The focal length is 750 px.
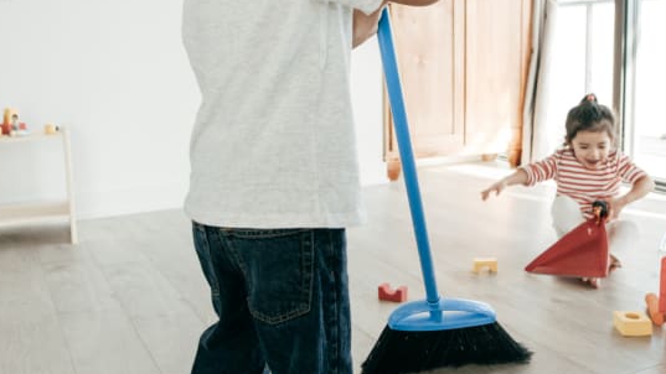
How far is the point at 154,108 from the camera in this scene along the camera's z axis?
124 inches

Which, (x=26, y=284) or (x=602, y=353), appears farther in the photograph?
(x=26, y=284)

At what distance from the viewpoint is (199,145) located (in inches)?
36.8

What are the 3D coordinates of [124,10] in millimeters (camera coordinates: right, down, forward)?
(-830, -712, 3031)

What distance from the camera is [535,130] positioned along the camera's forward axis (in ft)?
13.2

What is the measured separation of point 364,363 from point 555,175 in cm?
111

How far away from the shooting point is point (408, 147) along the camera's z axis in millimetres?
1288

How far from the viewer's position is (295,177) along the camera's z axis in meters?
0.87

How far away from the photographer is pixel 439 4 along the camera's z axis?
373cm

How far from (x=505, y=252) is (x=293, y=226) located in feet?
5.46

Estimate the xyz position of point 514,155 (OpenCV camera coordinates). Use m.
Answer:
(1.02, -0.18, 4.12)

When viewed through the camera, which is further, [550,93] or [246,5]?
[550,93]

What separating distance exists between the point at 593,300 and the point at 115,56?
6.84 feet

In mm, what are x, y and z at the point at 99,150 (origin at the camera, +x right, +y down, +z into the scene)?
(-931, -153, 3093)

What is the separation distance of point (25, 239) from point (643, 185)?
215 cm

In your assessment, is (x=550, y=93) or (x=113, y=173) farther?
(x=550, y=93)

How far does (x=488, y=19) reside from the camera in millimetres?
3920

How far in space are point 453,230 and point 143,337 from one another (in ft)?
4.14

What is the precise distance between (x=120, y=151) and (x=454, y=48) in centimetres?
177

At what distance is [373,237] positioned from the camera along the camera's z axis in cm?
261

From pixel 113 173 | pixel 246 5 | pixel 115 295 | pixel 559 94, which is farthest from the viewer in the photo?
pixel 559 94

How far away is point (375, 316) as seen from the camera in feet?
6.17

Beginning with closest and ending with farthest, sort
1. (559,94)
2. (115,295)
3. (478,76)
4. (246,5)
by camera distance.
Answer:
(246,5) → (115,295) → (478,76) → (559,94)
